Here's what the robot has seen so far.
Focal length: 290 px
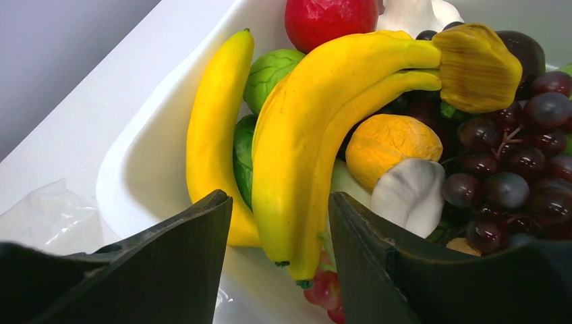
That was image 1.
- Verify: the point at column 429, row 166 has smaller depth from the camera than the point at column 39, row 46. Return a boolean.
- True
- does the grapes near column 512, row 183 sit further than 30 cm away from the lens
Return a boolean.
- False
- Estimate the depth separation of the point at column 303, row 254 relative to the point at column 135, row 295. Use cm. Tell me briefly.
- 9.4 cm more distance.
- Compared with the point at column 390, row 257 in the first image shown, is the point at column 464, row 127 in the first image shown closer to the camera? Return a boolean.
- False
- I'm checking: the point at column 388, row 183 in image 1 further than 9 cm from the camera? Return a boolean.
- True
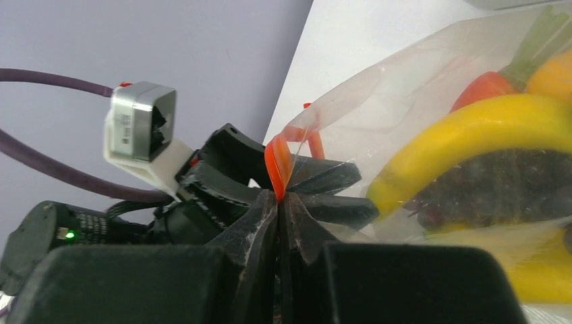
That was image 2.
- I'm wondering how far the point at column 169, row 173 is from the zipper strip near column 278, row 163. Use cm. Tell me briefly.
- About 8.7 cm, straight-line.
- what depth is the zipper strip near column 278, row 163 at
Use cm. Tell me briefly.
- 14.1 cm.
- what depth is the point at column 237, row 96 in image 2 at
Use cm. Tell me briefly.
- Its depth is about 62.8 cm.
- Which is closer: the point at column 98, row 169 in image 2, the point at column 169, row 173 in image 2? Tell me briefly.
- The point at column 169, row 173 in image 2 is closer to the camera.
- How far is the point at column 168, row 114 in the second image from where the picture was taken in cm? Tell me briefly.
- Close to 19.4 cm.
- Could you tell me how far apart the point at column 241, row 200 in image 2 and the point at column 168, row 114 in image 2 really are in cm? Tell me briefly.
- Looks like 7.7 cm.
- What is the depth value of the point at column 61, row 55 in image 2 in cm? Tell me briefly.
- It's about 46.7 cm away.
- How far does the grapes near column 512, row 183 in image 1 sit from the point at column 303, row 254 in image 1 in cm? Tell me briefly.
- About 11.5 cm, straight-line.
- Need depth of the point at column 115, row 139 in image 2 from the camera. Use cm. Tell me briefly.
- That's 17.4 cm.
